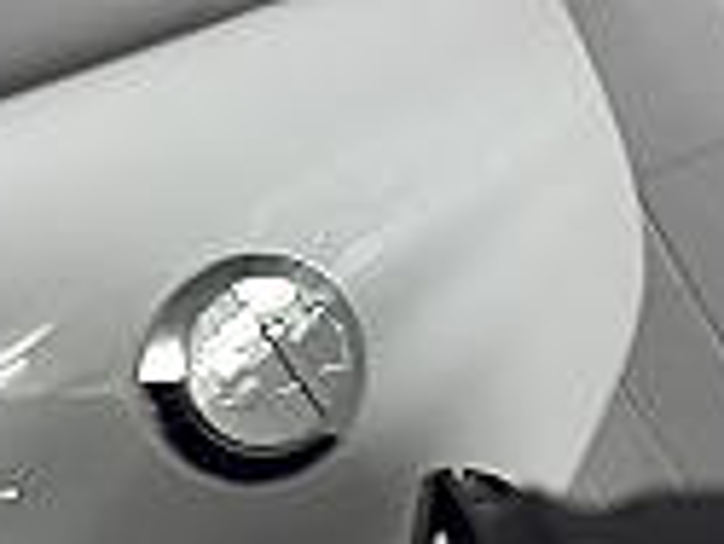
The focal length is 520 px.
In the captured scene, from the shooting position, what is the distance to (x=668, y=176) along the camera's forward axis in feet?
0.935

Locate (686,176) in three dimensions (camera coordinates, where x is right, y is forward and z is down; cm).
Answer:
(17.2, 27.9, -5.1)

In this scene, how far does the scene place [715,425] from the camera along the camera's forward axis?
1.119 ft

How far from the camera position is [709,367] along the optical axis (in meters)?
0.324

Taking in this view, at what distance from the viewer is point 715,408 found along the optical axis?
13.17 inches

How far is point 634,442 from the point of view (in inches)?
15.58

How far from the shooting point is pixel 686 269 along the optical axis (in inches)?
11.93

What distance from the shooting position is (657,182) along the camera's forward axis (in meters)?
0.291

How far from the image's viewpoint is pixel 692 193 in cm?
28.2

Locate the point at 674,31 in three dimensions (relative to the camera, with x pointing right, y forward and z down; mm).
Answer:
(150, 253, -115)

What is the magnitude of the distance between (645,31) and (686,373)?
21.1 cm
